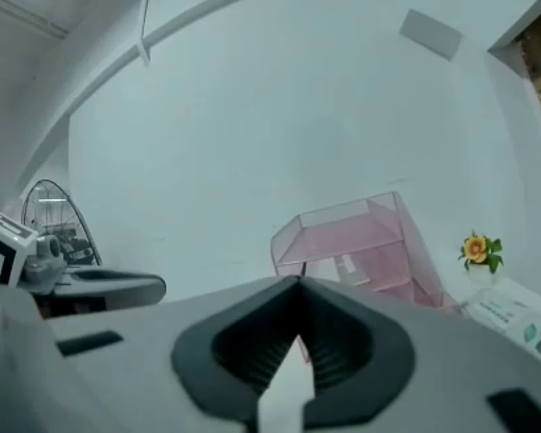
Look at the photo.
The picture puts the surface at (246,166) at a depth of 29 inches.
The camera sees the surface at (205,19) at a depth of 28 inches.
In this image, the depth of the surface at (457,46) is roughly 14 inches.
